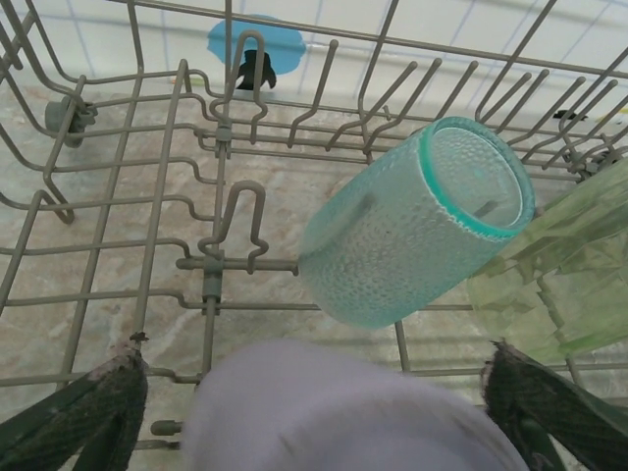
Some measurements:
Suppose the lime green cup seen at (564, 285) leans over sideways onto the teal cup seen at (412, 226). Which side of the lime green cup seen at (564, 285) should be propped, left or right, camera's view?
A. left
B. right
A
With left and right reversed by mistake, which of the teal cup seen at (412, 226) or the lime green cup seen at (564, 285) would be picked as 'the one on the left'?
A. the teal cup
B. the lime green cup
B
